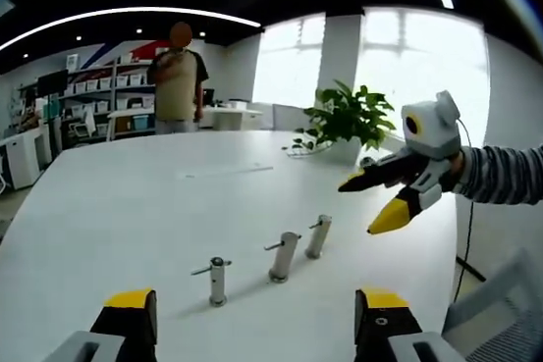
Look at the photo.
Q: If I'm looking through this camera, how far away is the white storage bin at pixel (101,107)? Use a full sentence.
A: The distance between the lens and the white storage bin at pixel (101,107) is 342.3 cm.
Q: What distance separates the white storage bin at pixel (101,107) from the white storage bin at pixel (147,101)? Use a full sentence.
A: The distance from the white storage bin at pixel (101,107) to the white storage bin at pixel (147,101) is 113.6 cm.
